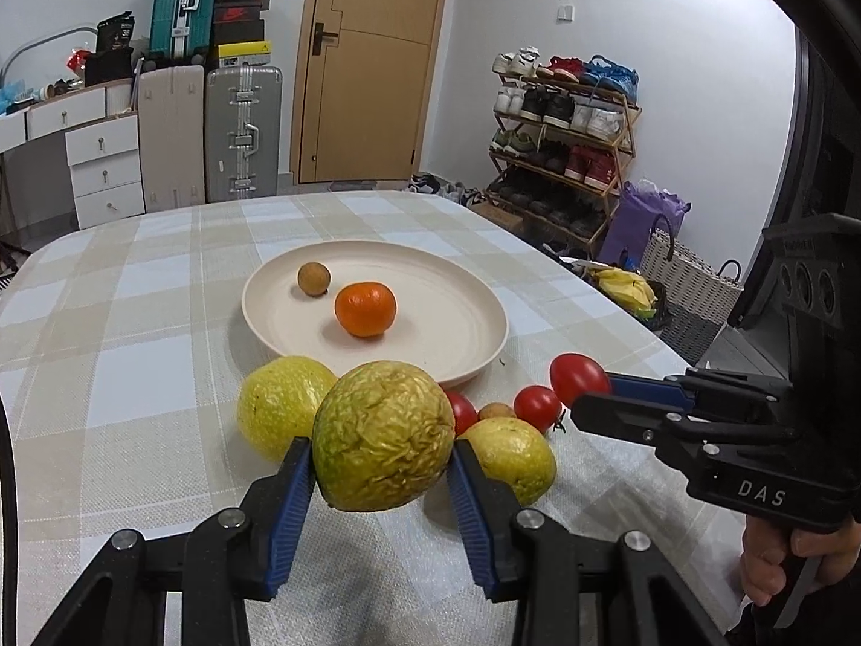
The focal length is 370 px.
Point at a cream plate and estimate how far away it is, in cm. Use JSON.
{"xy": [439, 359], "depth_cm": 30.4}
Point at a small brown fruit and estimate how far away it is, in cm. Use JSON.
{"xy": [312, 278], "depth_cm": 34.6}
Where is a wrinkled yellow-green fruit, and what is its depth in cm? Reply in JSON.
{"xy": [383, 436], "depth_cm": 10.7}
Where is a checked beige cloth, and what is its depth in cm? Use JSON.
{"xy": [137, 359], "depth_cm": 26.3}
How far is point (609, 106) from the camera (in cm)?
144.3
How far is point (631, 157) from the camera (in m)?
1.411
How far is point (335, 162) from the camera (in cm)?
311.5
